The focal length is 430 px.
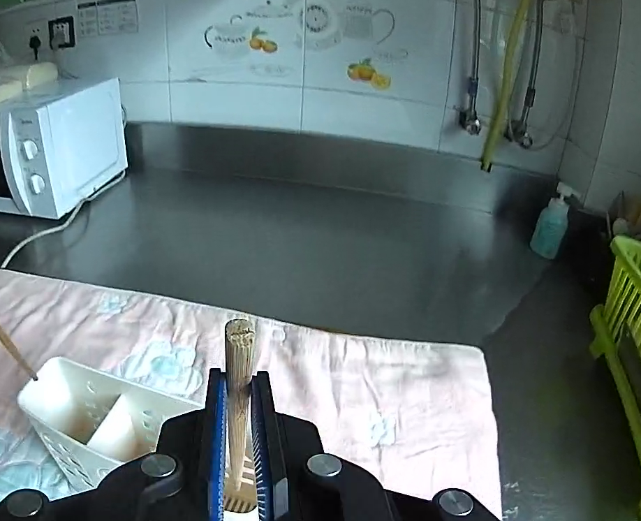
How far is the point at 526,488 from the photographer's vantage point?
0.408 meters

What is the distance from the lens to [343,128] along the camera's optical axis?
3.229 feet

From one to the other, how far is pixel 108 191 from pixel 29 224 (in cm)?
21.0

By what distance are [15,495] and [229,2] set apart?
1.016 m

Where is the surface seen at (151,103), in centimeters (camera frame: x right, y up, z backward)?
(-41.1, 40.6, -97.9)

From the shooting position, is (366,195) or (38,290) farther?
(366,195)

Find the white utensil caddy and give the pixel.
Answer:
(67, 422)

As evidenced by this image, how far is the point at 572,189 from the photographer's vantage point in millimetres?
805

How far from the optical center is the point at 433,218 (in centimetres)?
95.1

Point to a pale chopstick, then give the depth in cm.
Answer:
[238, 360], 11.0 cm

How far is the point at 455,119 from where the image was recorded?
938 mm

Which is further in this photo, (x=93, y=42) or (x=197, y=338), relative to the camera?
(x=93, y=42)

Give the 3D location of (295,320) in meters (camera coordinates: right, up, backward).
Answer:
(-0.035, -0.085, -0.606)

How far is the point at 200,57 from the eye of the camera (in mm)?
913

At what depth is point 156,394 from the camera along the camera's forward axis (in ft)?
0.936

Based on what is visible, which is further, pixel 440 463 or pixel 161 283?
pixel 161 283

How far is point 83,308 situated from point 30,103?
18.76 inches

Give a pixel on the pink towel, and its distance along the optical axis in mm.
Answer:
[339,380], 503 mm

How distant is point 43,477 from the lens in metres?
0.328

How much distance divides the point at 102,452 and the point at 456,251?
731 millimetres
